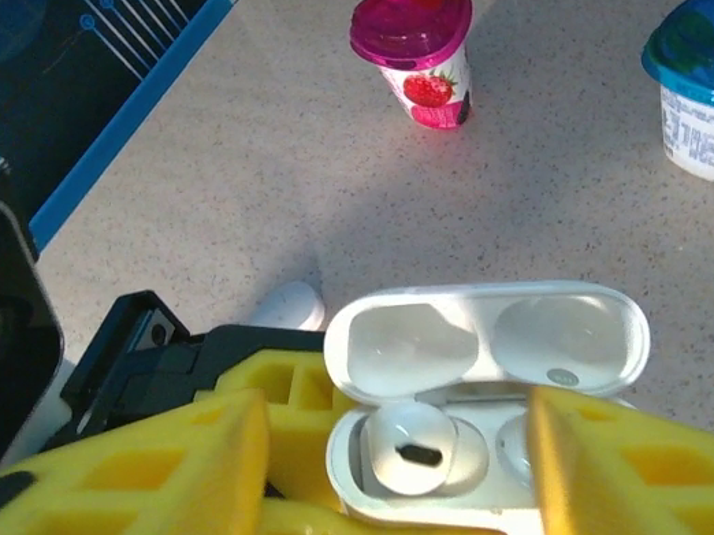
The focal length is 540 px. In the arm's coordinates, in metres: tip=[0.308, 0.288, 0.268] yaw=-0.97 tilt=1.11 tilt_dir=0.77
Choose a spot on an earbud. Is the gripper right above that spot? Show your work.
Earbud: pixel (424, 452)
Where the gripper would land: (399, 418)
Gap right in the image ≈ 0.004 m
Gap up in the image ≈ -0.005 m
Image right, in the arm's axes = (cos(yaw), sin(yaw)) = (cos(-0.97), sin(-0.97)) = (0.565, -0.825)
Image up, in the arm's axes = (-sin(yaw), cos(yaw)) = (0.825, 0.565)
Move = gap right · image right + gap up · image up = 0.004 · (0.565, -0.825) + (-0.005) · (0.825, 0.565) = (-0.002, -0.006) m
Goal = tip + move = (0.308, 0.288) + (-0.002, -0.006) = (0.306, 0.282) m
Distance to move = √((-0.002)² + (-0.006)²) = 0.006 m
Lined up (within 0.02 m)? 0.006 < 0.02, so yes
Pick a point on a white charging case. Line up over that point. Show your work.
White charging case: pixel (464, 349)
Where the gripper would land: (399, 418)
Gap right in the image ≈ 0.012 m
Gap up in the image ≈ 0.012 m
Image right, in the arm's axes = (cos(yaw), sin(yaw)) = (cos(-0.97), sin(-0.97)) = (0.565, -0.825)
Image up, in the arm's axes = (-sin(yaw), cos(yaw)) = (0.825, 0.565)
Move = gap right · image right + gap up · image up = 0.012 · (0.565, -0.825) + 0.012 · (0.825, 0.565) = (0.017, -0.003) m
Goal = tip + move = (0.308, 0.288) + (0.017, -0.003) = (0.325, 0.285) m
Distance to move = √(0.017² + (-0.003)²) = 0.017 m
Lined up before the move (within 0.02 m)? 0.017 < 0.02, so yes
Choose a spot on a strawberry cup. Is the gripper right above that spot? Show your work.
Strawberry cup: pixel (409, 28)
Where the gripper would land: (399, 418)
Gap right in the image ≈ -0.033 m
Gap up in the image ≈ 0.315 m
Image right, in the arm's axes = (cos(yaw), sin(yaw)) = (cos(-0.97), sin(-0.97)) = (0.565, -0.825)
Image up, in the arm's axes = (-sin(yaw), cos(yaw)) = (0.825, 0.565)
Move = gap right · image right + gap up · image up = -0.033 · (0.565, -0.825) + 0.315 · (0.825, 0.565) = (0.241, 0.205) m
Goal = tip + move = (0.308, 0.288) + (0.241, 0.205) = (0.549, 0.493) m
Distance to move = √(0.241² + 0.205²) = 0.316 m
Lined up (within 0.02 m)? 0.316 ≥ 0.02, so no
